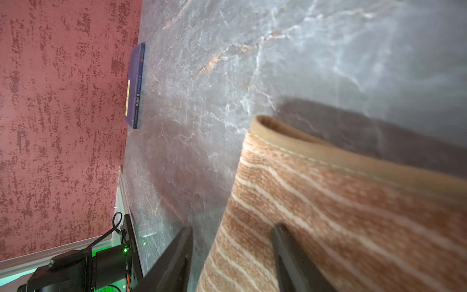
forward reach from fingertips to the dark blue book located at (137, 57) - 37.5 cm
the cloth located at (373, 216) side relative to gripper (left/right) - Right
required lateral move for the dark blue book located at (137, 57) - Left
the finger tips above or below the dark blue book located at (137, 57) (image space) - Below
